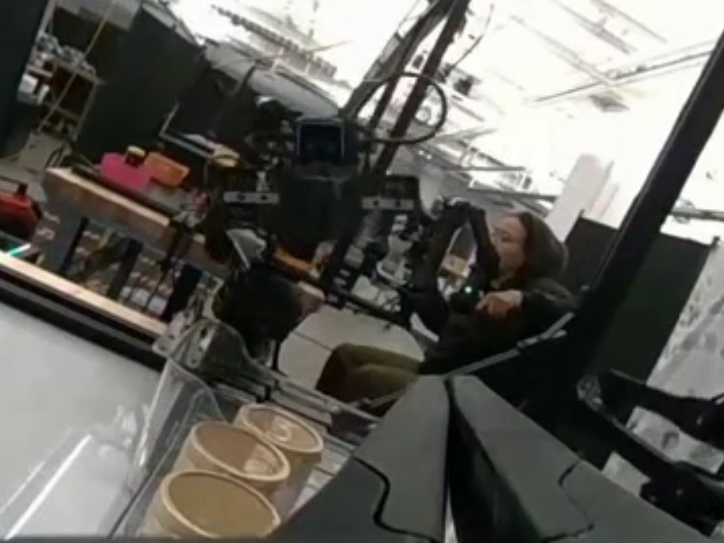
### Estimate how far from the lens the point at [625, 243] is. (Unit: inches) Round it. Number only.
30

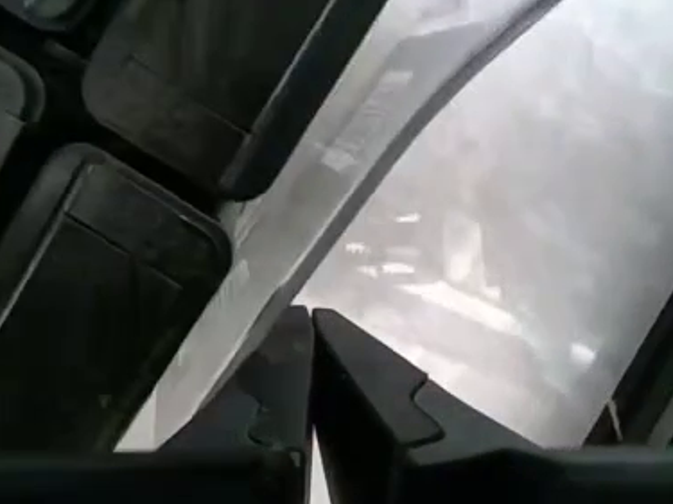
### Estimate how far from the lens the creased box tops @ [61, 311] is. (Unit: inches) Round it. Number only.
3

